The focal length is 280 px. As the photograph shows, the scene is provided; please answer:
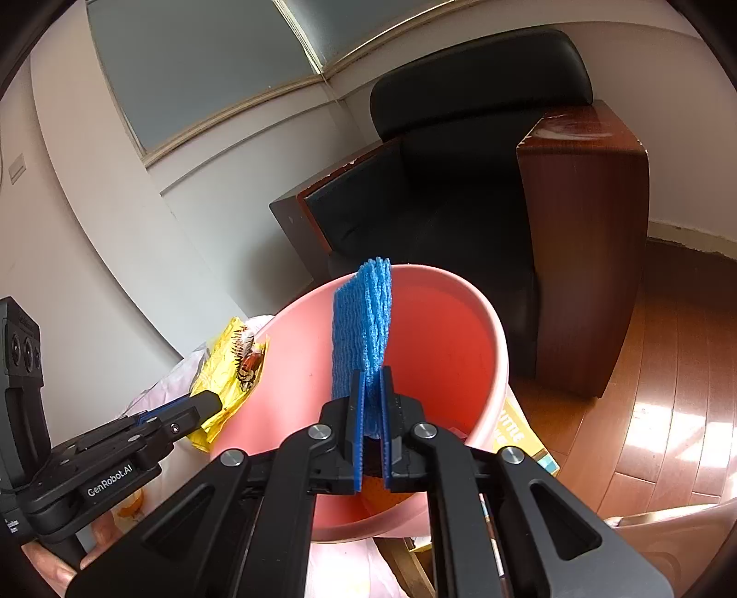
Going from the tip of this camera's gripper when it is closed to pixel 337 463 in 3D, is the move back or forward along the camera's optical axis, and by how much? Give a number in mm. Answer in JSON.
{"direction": "back", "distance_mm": 57}

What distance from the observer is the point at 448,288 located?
0.21 metres

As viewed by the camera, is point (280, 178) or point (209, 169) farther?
point (280, 178)

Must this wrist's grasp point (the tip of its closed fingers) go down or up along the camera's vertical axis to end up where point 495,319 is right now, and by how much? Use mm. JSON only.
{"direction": "up", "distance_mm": 27}

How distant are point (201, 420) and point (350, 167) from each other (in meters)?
0.79

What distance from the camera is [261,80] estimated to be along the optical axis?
0.92 meters

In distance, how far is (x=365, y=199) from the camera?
0.82 metres

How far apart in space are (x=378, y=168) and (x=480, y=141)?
0.34 metres

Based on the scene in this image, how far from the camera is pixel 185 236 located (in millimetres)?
740

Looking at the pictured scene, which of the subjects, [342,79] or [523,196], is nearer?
[523,196]

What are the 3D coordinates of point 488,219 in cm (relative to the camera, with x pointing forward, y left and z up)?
(56.8, -26.2, 18.4)

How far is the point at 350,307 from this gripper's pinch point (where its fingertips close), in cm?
4.2

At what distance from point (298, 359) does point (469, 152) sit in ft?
2.54

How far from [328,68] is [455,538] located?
62.41 inches

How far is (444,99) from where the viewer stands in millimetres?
719

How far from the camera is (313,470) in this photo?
0.225 ft

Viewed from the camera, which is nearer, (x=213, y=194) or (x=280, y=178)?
(x=213, y=194)

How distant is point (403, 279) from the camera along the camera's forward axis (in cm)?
24.2

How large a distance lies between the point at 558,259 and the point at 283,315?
14.63 inches

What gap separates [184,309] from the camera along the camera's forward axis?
30.88 inches

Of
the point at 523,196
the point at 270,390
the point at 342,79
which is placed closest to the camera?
the point at 270,390

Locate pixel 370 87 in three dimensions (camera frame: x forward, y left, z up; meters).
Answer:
(1.052, -0.001, 1.020)

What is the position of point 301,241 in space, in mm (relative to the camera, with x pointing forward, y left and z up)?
(818, 205, 185)

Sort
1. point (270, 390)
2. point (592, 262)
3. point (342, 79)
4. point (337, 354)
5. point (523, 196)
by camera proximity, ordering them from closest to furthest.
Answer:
point (337, 354) → point (270, 390) → point (592, 262) → point (523, 196) → point (342, 79)

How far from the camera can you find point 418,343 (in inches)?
10.43

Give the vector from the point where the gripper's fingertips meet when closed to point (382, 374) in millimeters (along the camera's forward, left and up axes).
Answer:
(-15, -4, 7)

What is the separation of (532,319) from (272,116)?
1.25 m
